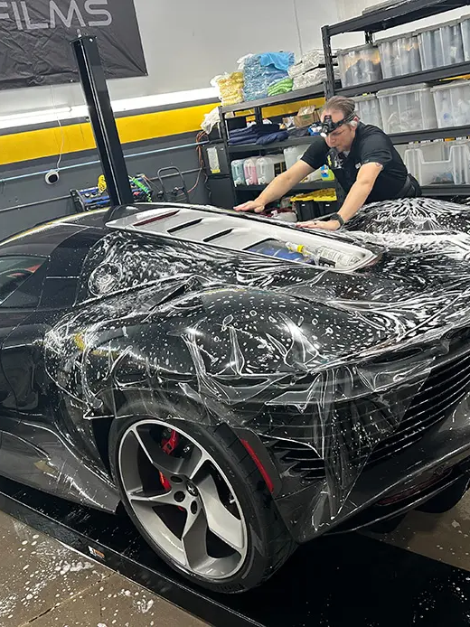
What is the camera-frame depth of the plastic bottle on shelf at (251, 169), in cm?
660.5
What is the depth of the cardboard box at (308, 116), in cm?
580.5
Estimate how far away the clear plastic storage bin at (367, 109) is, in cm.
495.1
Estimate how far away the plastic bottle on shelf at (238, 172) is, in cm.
684.0
